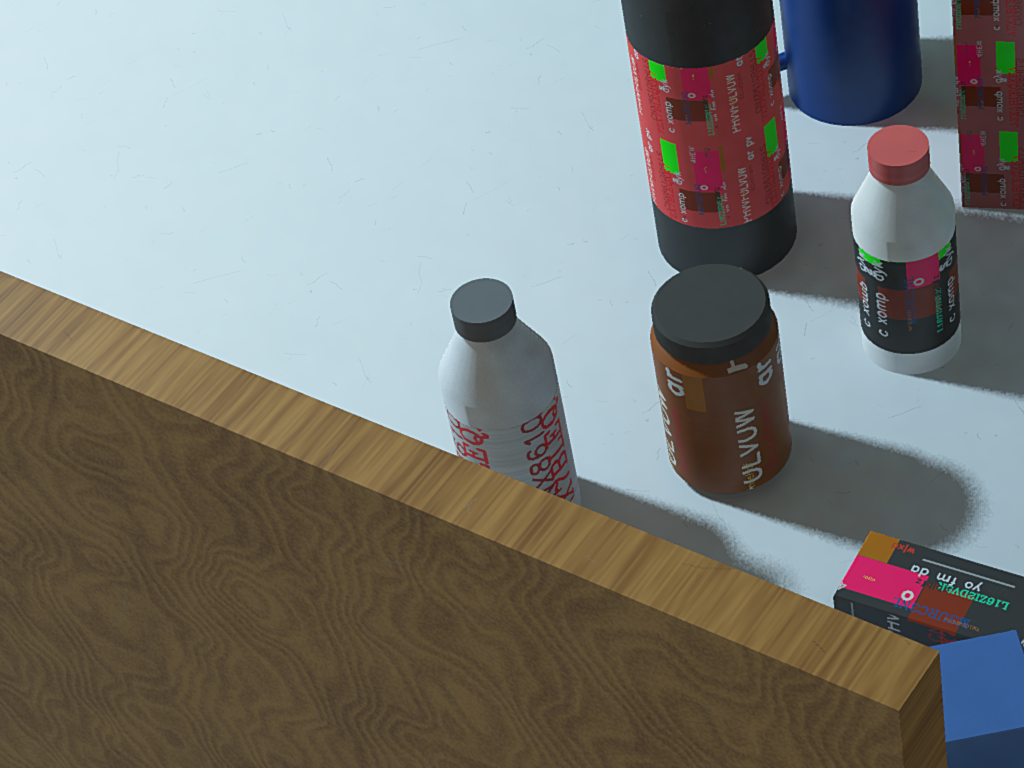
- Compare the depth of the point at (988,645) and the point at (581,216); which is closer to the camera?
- Of the point at (988,645) and the point at (581,216), the shallower in depth is the point at (988,645).
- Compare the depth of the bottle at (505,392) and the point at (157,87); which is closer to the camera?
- Of the bottle at (505,392) and the point at (157,87), the shallower in depth is the bottle at (505,392).
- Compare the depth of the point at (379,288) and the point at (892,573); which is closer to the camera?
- Of the point at (379,288) and the point at (892,573), the shallower in depth is the point at (892,573).
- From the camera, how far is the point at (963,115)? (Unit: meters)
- The distance between the camera and the point at (963,115) comes out to 1.52 meters.
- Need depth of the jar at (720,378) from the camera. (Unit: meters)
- The jar at (720,378) sits 1.39 meters from the camera.
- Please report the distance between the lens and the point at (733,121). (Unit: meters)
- The distance from the camera to the point at (733,121) is 1.48 meters.
